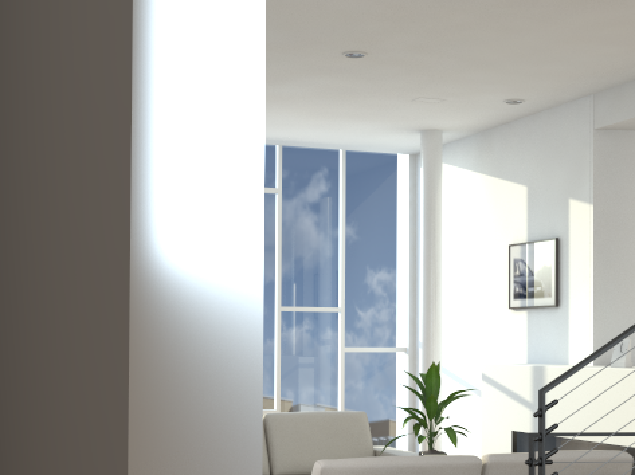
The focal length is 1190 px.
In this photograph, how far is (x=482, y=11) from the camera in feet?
17.0

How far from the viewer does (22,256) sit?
2.02m

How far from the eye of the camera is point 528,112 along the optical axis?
738 cm

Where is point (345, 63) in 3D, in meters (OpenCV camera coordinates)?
(0.15, -0.89, 6.19)

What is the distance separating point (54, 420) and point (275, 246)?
7.09 metres

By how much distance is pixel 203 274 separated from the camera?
3.86 feet

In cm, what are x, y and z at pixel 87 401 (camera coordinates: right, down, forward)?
(-26, 19, 136)

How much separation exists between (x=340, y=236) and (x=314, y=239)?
7.9 inches

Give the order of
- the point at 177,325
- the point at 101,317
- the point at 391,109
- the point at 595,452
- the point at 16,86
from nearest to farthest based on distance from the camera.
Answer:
the point at 177,325
the point at 101,317
the point at 16,86
the point at 595,452
the point at 391,109

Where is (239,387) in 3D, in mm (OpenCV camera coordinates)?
(-77, 148, 1177)

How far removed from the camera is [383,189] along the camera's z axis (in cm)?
903

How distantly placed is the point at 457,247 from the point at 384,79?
6.99 ft

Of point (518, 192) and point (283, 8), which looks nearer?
point (283, 8)

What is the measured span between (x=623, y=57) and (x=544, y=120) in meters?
1.40

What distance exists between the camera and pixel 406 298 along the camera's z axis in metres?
9.01

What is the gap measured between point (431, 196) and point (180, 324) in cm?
690

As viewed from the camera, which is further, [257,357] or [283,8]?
[283,8]

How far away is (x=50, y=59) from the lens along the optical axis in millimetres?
1739

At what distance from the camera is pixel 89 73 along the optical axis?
1.41 meters

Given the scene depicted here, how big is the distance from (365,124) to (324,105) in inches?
25.9

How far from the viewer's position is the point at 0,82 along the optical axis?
246 centimetres

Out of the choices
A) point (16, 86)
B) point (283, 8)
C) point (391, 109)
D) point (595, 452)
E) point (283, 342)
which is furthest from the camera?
point (283, 342)

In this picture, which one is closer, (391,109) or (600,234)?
(600,234)
